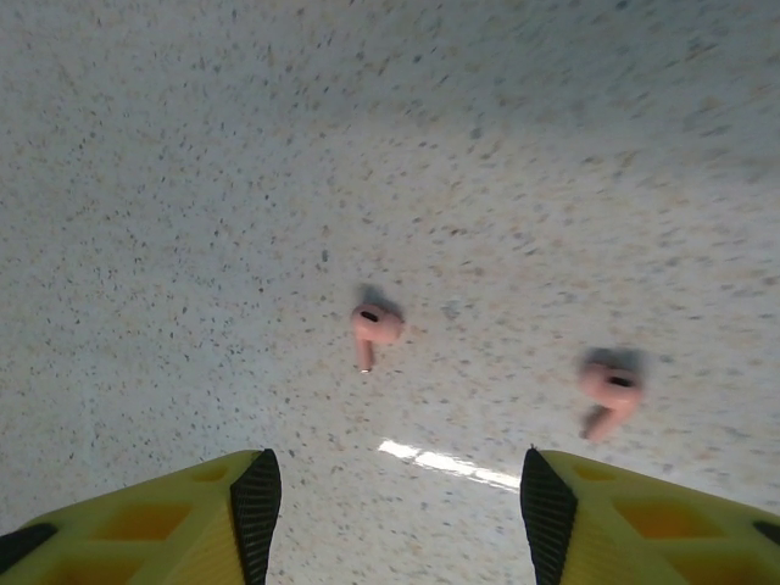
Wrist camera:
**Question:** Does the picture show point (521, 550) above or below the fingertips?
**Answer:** below

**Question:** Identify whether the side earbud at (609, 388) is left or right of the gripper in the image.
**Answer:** right

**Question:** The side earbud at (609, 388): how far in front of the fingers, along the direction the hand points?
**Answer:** 7.0 centimeters

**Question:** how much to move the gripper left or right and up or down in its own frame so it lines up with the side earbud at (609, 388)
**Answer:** right: 7.6 centimeters and down: 3.2 centimeters

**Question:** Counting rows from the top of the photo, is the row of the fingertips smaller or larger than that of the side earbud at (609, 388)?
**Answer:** larger

